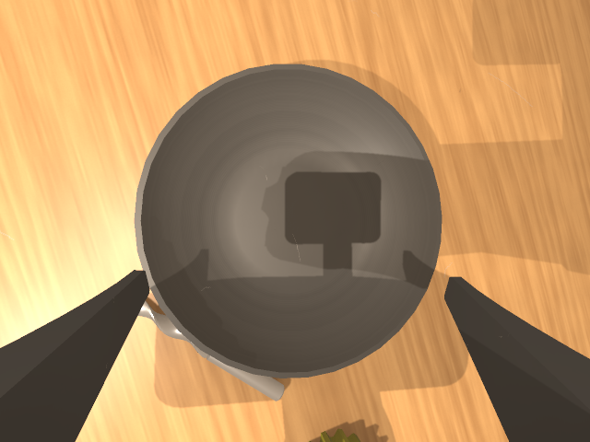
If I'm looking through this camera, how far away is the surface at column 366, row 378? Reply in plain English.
It's 21.5 centimeters away.
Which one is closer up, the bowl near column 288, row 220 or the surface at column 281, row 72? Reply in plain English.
The closer one is the surface at column 281, row 72.
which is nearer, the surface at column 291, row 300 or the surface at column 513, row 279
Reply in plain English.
The surface at column 291, row 300 is the nearer one.
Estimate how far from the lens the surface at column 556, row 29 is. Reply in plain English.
26.0 centimeters or so.
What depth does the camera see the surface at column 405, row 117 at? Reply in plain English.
Roughly 22.7 centimeters.
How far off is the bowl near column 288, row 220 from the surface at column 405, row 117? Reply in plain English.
roughly 11.5 centimeters
